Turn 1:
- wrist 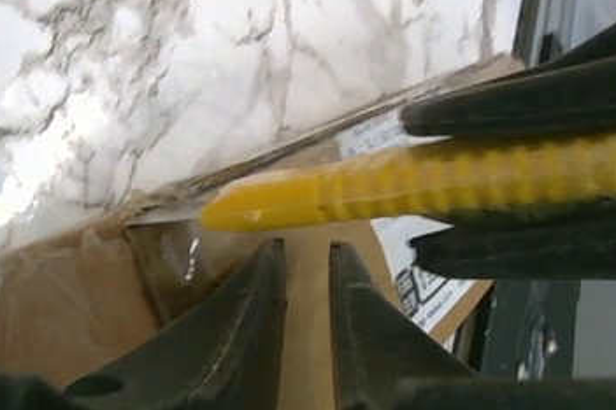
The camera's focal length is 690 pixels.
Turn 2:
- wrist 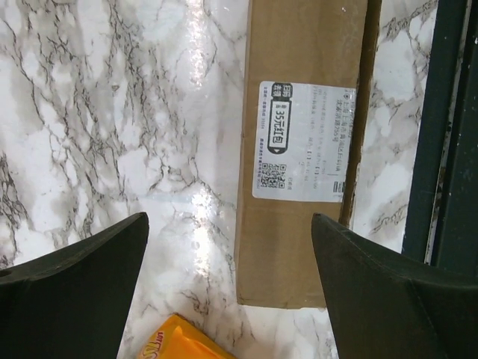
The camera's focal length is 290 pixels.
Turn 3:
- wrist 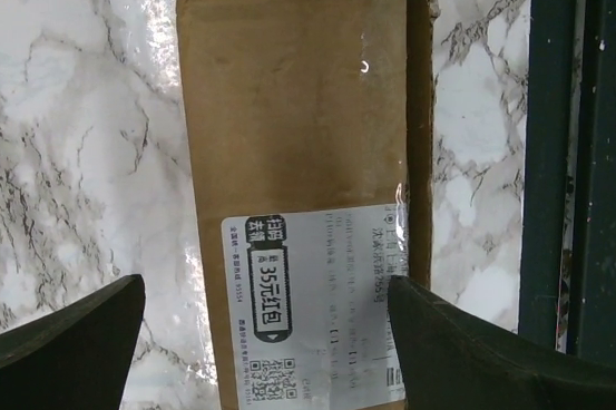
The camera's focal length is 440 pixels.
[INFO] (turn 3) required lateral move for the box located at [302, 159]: Right
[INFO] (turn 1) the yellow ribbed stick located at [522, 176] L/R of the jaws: Right
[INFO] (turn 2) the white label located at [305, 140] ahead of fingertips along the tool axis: 6.3 centimetres
